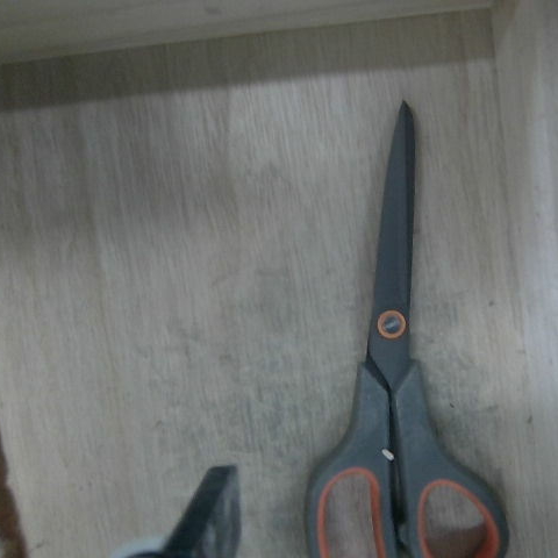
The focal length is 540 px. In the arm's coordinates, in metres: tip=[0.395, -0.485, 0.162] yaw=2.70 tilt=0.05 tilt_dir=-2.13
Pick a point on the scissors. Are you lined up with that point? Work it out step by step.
Scissors: at (388, 446)
Where the gripper would land: (392, 432)
Offset right in the picture ~ -0.002 m
Offset up in the picture ~ -0.005 m
Picture right, in the arm's axes = (cos(yaw), sin(yaw)) = (cos(2.70), sin(2.70)) = (-0.904, 0.427)
Picture up, in the arm's axes = (-sin(yaw), cos(yaw)) = (-0.427, -0.904)
Move = offset right * picture right + offset up * picture up = -0.002 * (-0.904, 0.427) + (-0.005) * (-0.427, -0.904) = (0.004, 0.004) m
Target = tip + move = (0.395, -0.485) + (0.004, 0.004) = (0.399, -0.481) m
Distance to move = sqrt(0.004**2 + 0.004**2) = 0.006 m
Lined up (within 0.02 m)? 0.006 < 0.02, so yes
